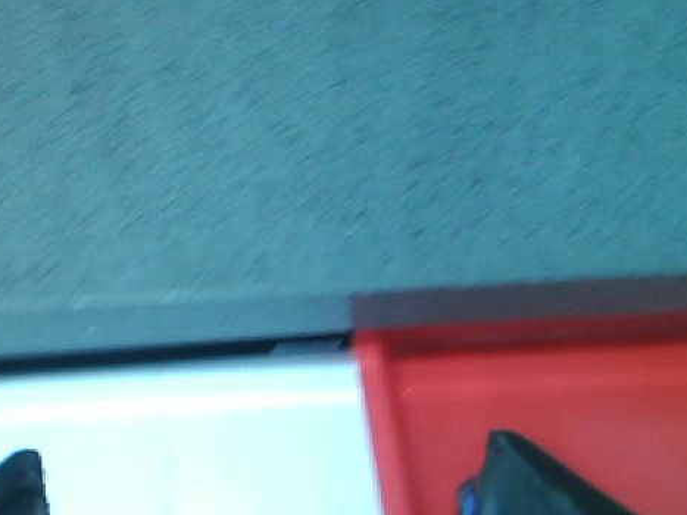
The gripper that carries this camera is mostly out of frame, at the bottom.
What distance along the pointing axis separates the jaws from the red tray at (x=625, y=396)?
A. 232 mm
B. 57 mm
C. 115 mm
A

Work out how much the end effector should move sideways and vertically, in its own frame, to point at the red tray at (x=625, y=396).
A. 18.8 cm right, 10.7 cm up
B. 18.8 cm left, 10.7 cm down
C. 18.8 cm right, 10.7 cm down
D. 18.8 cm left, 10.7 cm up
C

